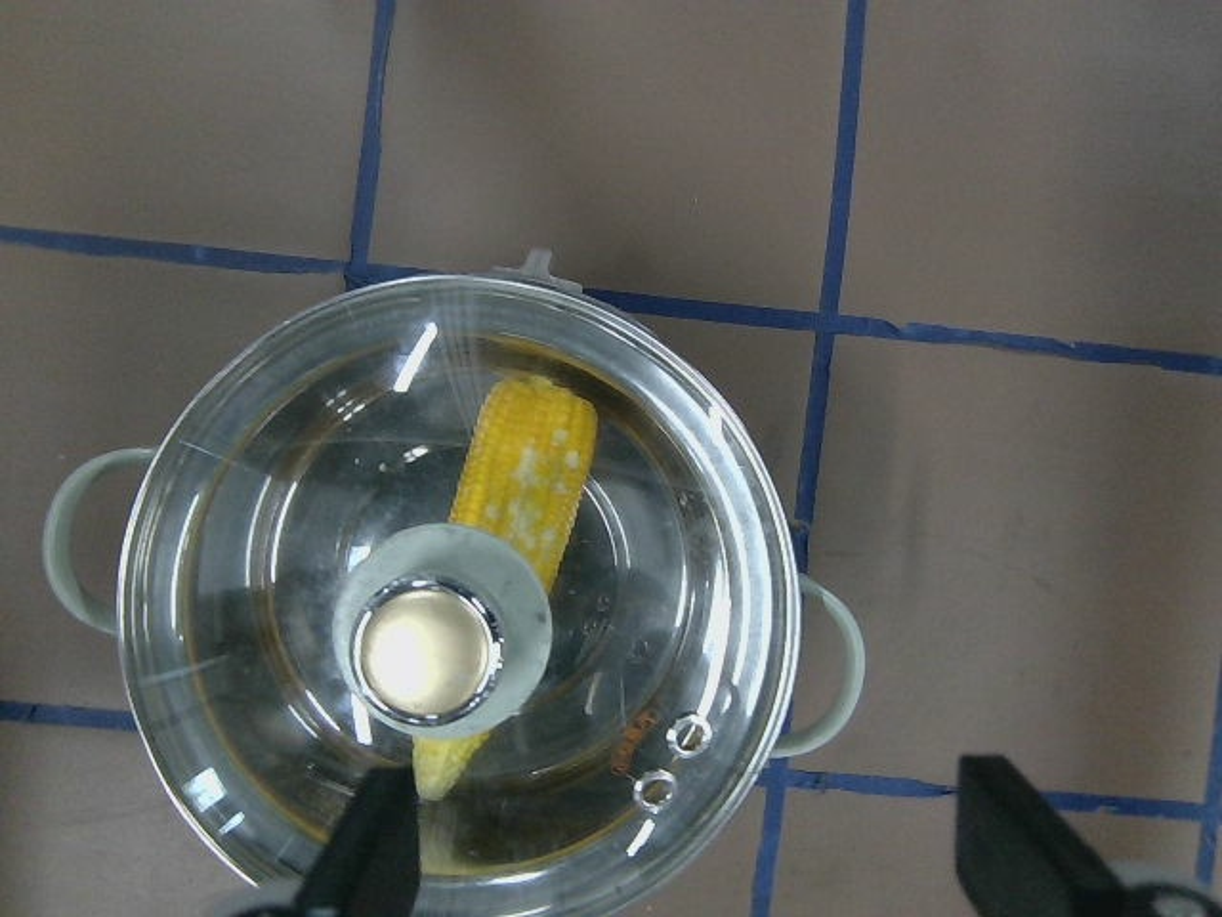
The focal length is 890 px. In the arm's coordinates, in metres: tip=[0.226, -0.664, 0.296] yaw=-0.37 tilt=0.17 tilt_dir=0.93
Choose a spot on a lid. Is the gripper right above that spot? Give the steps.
Lid: pixel (252, 631)
Spot straight below the gripper: (618, 607)
Error right in the image ≈ -0.153 m
Error up in the image ≈ 0.000 m
Image right, in the arm's axes = (cos(yaw), sin(yaw)) = (cos(-0.37), sin(-0.37)) = (0.932, -0.362)
Image up, in the arm's axes = (-sin(yaw), cos(yaw)) = (0.362, 0.932)
Move = error right × image right + error up × image up = -0.153 × (0.932, -0.362) + 0.000 × (0.362, 0.932) = (-0.143, 0.055) m
Target = tip + move = (0.226, -0.664) + (-0.143, 0.055) = (0.083, -0.609) m
Distance to move = √((-0.143)² + 0.055²) = 0.153 m
Lined up (within 0.02 m)? 0.153 ≥ 0.02, so no
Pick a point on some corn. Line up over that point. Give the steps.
Corn: pixel (531, 444)
Spot straight below the gripper: (618, 607)
Error right in the image ≈ -0.036 m
Error up in the image ≈ 0.074 m
Image right, in the arm's axes = (cos(yaw), sin(yaw)) = (cos(-0.37), sin(-0.37)) = (0.932, -0.362)
Image up, in the arm's axes = (-sin(yaw), cos(yaw)) = (0.362, 0.932)
Move = error right × image right + error up × image up = -0.036 × (0.932, -0.362) + 0.074 × (0.362, 0.932) = (-0.007, 0.082) m
Target = tip + move = (0.226, -0.664) + (-0.007, 0.082) = (0.219, -0.582) m
Distance to move = √((-0.007)² + 0.082²) = 0.082 m
Lined up already (within 0.02 m)? 0.082 ≥ 0.02, so no
